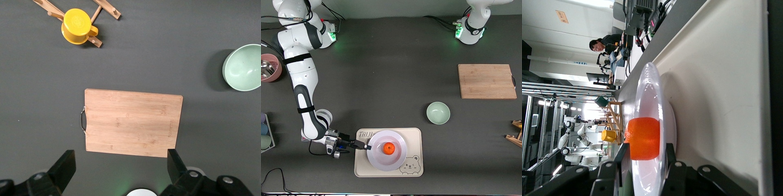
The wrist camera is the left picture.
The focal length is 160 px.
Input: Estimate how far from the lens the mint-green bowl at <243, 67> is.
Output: The mint-green bowl at <243, 67> sits about 497 mm away.
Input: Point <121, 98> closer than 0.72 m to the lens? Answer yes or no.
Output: yes
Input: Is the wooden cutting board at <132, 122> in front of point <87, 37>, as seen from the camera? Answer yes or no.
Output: no
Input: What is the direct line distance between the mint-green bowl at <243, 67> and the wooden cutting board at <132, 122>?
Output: I'd say 403 mm.
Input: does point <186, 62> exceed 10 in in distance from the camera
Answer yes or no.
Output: yes
